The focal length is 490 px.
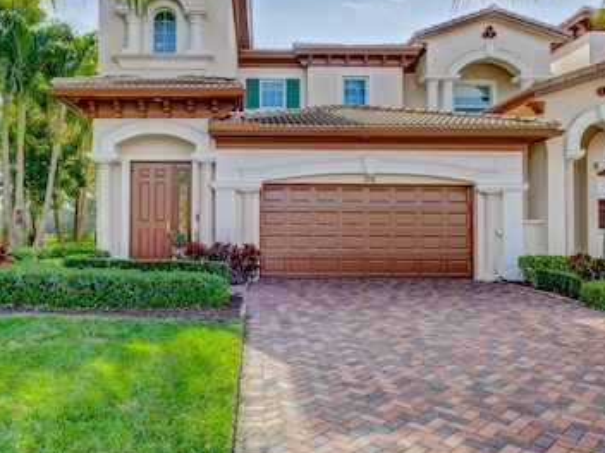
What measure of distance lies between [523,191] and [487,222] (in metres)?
1.17

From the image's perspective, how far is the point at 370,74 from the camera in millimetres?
17209

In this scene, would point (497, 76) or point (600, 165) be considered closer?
point (600, 165)

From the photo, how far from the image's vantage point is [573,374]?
5.71m

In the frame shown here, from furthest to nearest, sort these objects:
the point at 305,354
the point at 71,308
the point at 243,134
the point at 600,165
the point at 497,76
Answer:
the point at 497,76 > the point at 600,165 > the point at 243,134 > the point at 71,308 > the point at 305,354

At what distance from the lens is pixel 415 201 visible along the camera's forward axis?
1265cm

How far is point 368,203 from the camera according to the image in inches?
491

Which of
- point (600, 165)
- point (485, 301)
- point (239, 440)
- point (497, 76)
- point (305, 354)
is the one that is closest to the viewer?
point (239, 440)

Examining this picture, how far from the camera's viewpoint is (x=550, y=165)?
1319 cm

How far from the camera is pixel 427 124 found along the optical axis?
12210mm

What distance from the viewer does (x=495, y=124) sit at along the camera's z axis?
1244 cm

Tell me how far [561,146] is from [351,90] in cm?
686

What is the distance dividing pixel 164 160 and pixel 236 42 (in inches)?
222

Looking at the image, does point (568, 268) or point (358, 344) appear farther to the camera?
point (568, 268)

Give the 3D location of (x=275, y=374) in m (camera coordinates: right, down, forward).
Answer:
(-0.31, 1.62, 5.43)

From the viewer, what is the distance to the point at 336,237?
487 inches

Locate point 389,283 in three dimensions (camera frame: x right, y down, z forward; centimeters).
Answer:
(194, 131, 1157)

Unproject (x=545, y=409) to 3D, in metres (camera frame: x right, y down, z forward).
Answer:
(2.18, 1.65, 4.74)

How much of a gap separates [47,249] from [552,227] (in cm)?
1361

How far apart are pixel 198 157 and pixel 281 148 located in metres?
2.14

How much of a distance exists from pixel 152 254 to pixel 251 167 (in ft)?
11.5

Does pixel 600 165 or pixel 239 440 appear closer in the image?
pixel 239 440

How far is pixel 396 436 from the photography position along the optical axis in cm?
404
